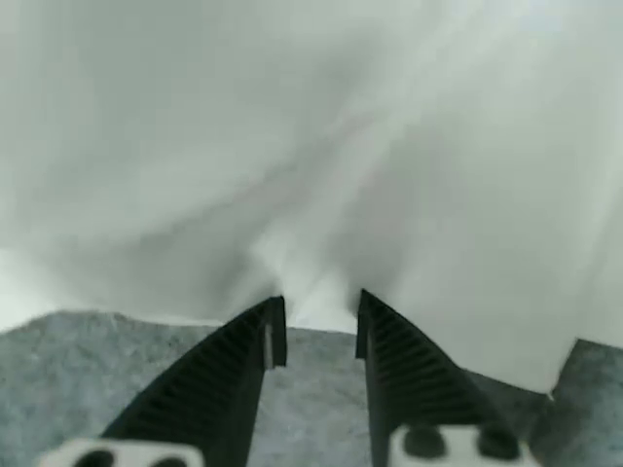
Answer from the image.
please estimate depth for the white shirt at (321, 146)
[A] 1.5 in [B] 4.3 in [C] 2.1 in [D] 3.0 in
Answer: B
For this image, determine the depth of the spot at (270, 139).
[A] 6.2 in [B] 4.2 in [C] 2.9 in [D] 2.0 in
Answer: B
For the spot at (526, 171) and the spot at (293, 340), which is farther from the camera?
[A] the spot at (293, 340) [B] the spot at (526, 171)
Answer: A
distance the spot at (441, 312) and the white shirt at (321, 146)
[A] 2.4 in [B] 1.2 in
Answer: A
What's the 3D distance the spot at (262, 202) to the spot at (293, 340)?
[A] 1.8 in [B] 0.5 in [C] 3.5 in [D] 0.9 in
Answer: A
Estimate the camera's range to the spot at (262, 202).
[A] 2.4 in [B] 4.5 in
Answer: B
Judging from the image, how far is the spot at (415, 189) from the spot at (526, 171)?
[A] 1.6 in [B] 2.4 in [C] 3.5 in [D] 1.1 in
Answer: D
